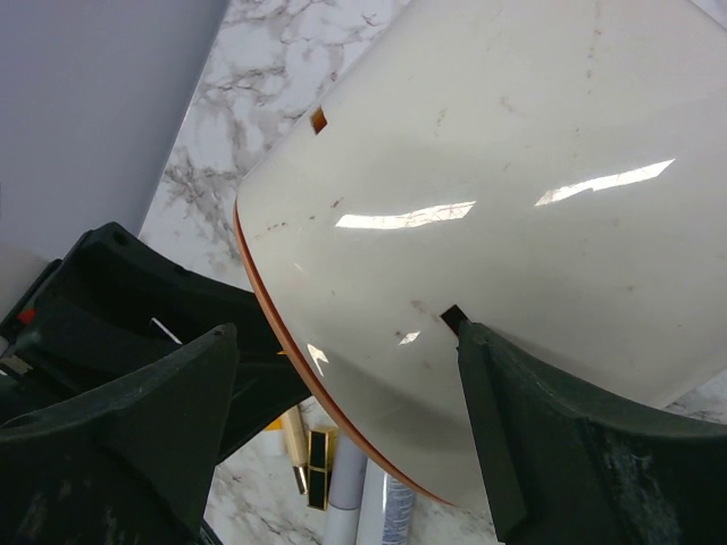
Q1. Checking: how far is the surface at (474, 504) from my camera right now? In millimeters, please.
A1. It's roughly 183 mm from the lens.

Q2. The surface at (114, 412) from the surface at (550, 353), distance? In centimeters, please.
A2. approx 12.4 cm

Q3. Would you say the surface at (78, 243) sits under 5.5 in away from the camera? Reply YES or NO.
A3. NO.

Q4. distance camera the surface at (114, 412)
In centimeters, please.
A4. About 7.8 cm from the camera.

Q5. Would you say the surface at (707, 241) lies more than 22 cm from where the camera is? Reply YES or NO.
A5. NO.

